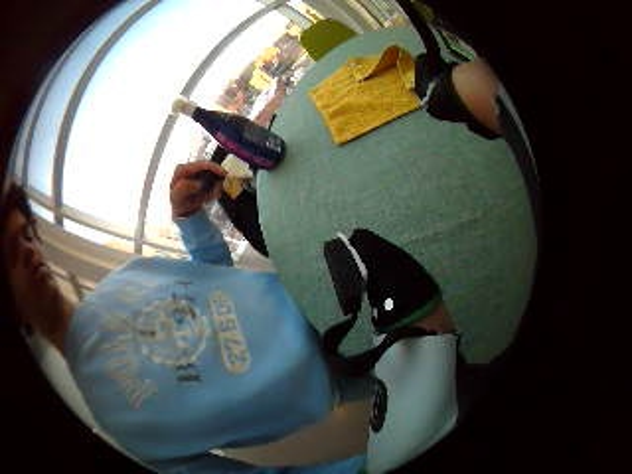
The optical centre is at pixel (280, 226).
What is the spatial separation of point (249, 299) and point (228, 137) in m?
0.329

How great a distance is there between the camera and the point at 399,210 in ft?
0.459

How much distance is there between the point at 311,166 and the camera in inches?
10.68

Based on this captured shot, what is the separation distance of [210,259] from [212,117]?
369 millimetres

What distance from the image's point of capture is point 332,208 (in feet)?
0.695

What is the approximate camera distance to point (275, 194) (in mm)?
344

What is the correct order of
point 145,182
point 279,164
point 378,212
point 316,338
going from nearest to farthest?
point 378,212 < point 316,338 < point 279,164 < point 145,182

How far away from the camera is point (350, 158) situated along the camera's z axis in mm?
207

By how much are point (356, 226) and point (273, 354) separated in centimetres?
22.6

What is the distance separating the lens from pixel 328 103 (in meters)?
0.265

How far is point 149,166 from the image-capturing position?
1035 millimetres

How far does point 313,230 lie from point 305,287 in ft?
0.283

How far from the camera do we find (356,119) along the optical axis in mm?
207

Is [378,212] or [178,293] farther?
[178,293]

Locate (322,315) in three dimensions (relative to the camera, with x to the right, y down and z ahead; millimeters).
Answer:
(55, 115, 176)

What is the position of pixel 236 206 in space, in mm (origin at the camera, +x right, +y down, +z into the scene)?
(-213, -98, 719)

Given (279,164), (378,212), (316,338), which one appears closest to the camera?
(378,212)

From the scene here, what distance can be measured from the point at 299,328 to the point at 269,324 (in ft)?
0.175

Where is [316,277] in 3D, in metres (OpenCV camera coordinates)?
(0.050, 0.070, 0.201)

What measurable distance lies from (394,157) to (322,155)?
128mm

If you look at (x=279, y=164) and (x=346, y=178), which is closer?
(x=346, y=178)

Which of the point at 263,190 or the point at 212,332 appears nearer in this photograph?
the point at 212,332

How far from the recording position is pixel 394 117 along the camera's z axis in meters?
0.153
